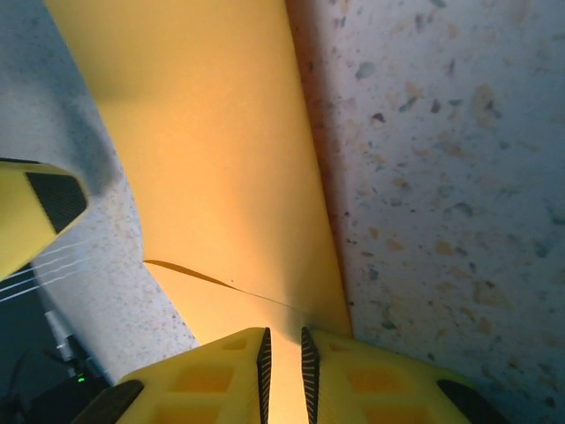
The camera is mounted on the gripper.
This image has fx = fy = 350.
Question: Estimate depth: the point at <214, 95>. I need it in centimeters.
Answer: 8.2cm

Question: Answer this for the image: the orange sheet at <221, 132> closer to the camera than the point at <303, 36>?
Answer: no

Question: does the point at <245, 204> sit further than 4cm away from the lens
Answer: yes

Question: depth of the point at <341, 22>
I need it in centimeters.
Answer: 5.9cm

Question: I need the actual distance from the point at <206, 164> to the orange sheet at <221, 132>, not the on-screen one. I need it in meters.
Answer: 0.013m

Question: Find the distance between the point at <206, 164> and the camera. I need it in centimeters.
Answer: 9.6cm

